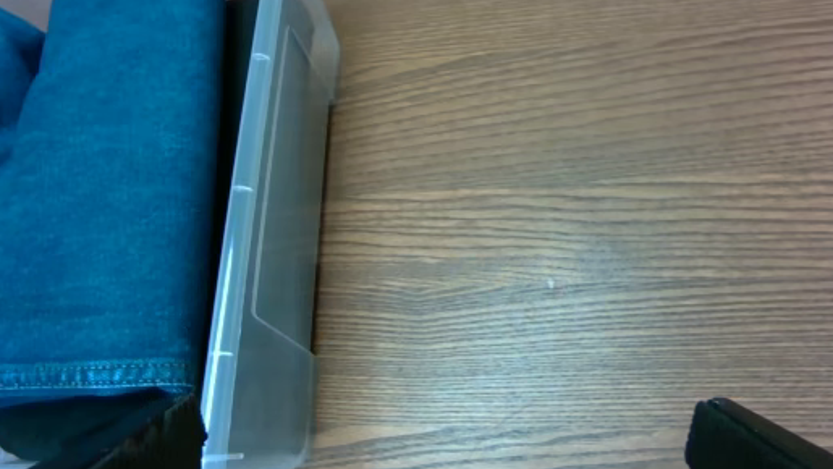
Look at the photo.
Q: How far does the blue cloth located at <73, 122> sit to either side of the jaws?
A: 209 millimeters left
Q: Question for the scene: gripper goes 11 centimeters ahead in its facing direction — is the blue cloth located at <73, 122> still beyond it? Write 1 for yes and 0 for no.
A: 1
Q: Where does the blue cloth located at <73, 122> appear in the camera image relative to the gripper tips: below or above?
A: above
